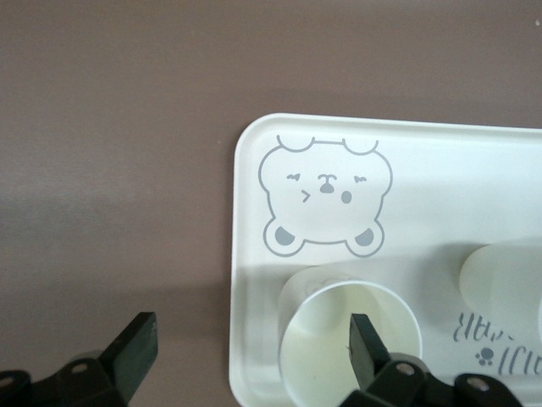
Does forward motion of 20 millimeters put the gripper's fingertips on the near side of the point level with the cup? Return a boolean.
True
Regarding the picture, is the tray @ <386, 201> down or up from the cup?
Up.
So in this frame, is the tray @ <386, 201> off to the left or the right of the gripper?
Right.
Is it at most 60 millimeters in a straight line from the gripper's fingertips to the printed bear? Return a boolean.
False
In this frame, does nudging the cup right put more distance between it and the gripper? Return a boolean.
True
